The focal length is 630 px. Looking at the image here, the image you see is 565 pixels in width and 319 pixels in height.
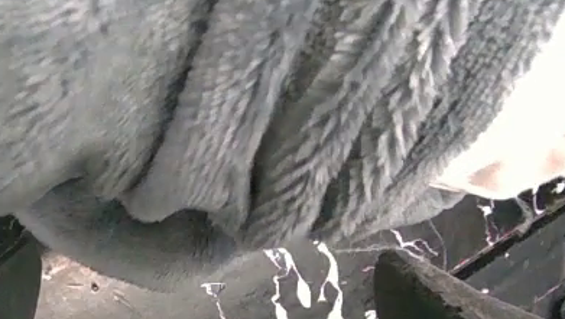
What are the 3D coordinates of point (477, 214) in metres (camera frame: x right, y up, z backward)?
(0.105, -0.030, -0.353)

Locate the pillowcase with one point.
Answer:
(187, 114)

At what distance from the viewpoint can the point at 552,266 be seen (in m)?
0.386

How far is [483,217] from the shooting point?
355 millimetres

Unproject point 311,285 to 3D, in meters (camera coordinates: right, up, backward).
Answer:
(0.013, -0.062, -0.307)

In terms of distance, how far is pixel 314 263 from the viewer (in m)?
0.307

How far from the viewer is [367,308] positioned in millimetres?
324

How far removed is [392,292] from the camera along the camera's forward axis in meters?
0.138

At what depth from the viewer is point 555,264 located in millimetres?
387

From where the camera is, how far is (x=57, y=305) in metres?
0.249

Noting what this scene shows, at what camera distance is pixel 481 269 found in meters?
0.360
